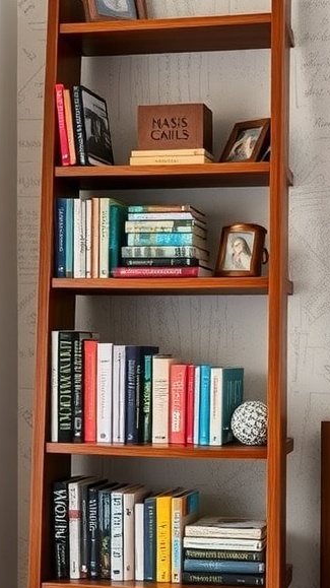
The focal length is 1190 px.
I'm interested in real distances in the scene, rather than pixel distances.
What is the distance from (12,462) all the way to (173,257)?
0.85 m

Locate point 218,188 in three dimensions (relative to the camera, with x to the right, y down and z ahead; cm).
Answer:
(15, -29, 329)

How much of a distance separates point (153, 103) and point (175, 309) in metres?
0.58

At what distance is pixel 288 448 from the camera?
9.97 ft

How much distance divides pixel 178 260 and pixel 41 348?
0.41 meters

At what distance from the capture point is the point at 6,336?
339cm

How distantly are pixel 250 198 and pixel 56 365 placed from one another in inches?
28.7

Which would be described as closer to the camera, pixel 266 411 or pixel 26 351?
pixel 266 411

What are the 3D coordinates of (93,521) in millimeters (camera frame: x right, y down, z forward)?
(-178, 570, 2966)

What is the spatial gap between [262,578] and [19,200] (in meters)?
1.31

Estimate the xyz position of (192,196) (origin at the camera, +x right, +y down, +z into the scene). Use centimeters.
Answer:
(8, -27, 332)

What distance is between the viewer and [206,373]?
2.95 metres

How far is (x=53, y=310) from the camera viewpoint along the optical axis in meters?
3.06

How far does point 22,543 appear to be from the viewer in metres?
3.44

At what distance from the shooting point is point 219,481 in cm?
328

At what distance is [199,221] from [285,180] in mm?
255

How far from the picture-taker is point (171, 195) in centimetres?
335

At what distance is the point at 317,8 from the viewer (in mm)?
3243

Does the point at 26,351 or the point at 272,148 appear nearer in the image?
the point at 272,148

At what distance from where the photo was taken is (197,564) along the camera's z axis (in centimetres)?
290
